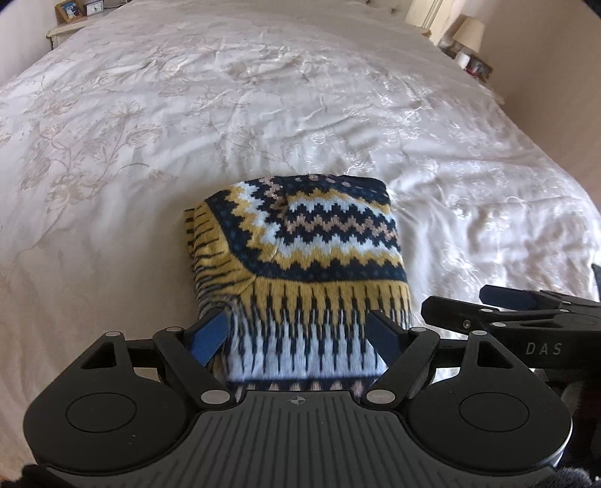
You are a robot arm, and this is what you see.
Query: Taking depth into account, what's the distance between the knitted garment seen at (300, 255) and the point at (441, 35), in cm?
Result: Roughly 201.6 cm.
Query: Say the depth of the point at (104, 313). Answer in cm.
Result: Looks like 20.4 cm.
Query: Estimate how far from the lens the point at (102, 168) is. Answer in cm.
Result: 28.2 cm.
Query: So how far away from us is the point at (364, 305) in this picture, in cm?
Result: About 23.6 cm from the camera.
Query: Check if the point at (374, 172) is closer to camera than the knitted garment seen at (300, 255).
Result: no
